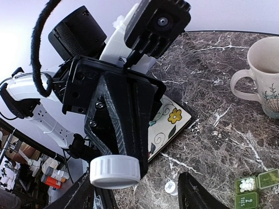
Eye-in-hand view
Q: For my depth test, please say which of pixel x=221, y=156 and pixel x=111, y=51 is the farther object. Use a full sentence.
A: Depth comparison of pixel x=221, y=156 and pixel x=111, y=51: the farther is pixel x=221, y=156.
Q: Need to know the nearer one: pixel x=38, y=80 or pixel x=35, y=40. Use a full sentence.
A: Comparing pixel x=38, y=80 and pixel x=35, y=40, the smaller distance from the camera belongs to pixel x=35, y=40.
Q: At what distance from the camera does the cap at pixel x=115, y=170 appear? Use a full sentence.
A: Measured from the camera, the cap at pixel x=115, y=170 is 0.071 m away.
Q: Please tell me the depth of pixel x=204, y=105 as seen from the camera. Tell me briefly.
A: The scene depth at pixel x=204, y=105 is 0.372 m.
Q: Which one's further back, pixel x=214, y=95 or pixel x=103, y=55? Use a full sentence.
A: Between pixel x=103, y=55 and pixel x=214, y=95, the one that lies farther from the camera is pixel x=214, y=95.
